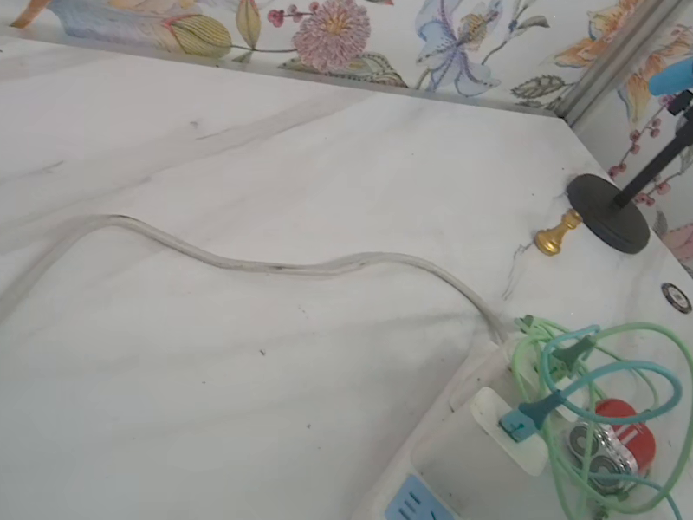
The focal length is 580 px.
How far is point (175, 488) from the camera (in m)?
0.295
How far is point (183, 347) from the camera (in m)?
0.344
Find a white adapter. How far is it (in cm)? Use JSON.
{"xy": [457, 466], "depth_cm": 31.3}
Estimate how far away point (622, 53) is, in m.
0.839
